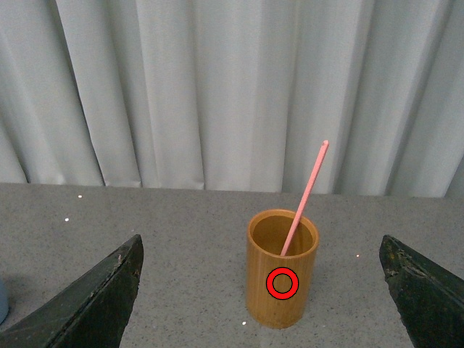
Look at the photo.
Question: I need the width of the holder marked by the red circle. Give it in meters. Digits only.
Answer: 0.073

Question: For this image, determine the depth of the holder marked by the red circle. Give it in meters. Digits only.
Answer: 0.316

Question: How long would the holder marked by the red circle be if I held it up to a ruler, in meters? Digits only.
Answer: 0.148

